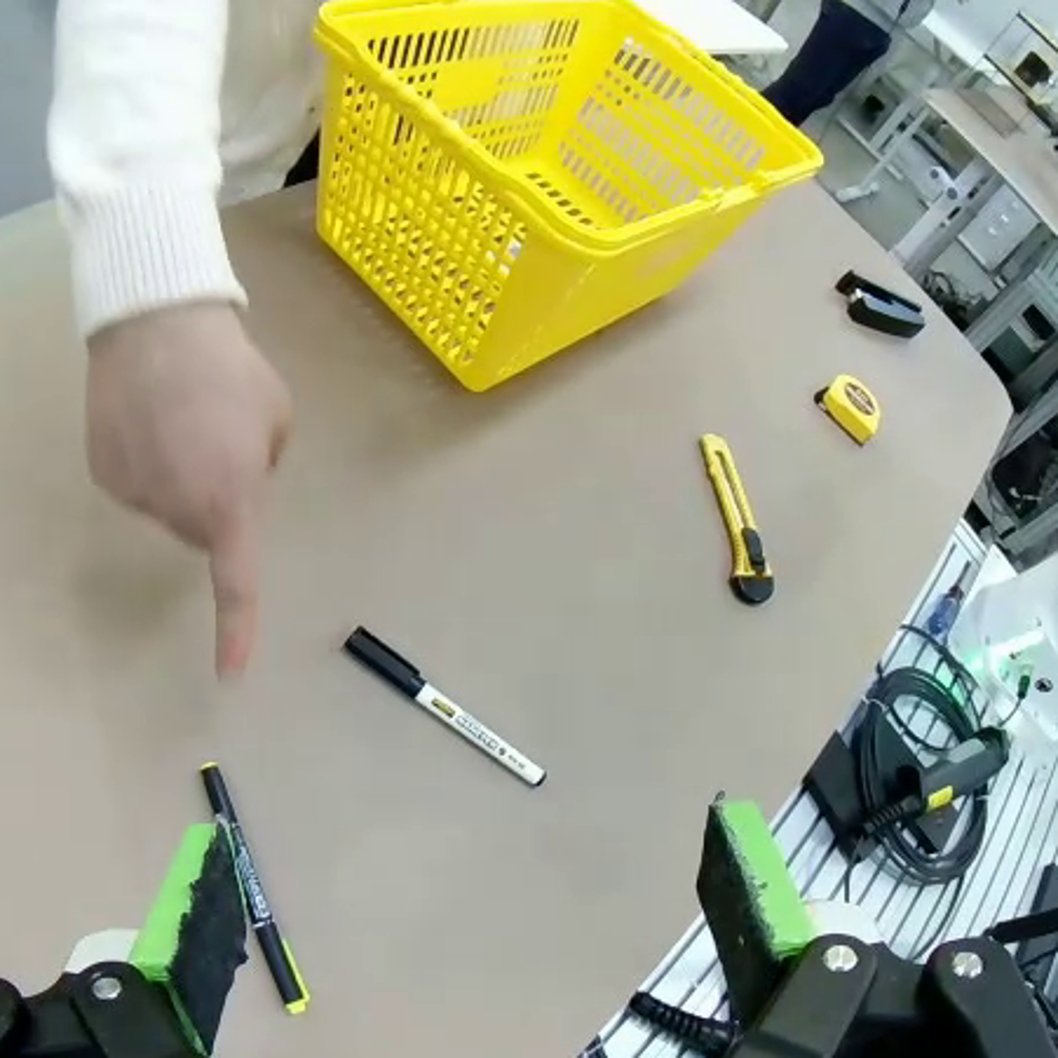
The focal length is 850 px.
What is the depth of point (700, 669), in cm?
55.2
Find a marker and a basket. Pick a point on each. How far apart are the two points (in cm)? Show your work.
Marker: pixel (364, 643), depth ≈ 47.1 cm
Basket: pixel (536, 195), depth ≈ 41.4 cm
Difference in the image plane ≈ 25.5 cm
Depth difference = 47.1 - 41.4 = 5.7 cm
Total distance = √(difference in the image plane² + depth difference²) = √(25.5² + 5.7²) = 26.1 cm
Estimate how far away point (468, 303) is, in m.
0.52
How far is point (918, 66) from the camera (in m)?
2.96
